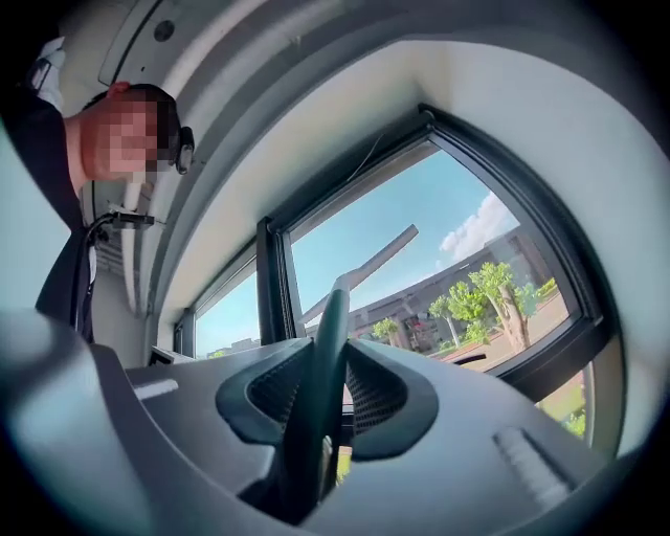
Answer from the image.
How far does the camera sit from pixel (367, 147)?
524mm
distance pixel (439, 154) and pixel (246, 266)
1159mm
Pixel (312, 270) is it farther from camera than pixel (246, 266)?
no
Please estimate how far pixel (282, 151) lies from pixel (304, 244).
410mm
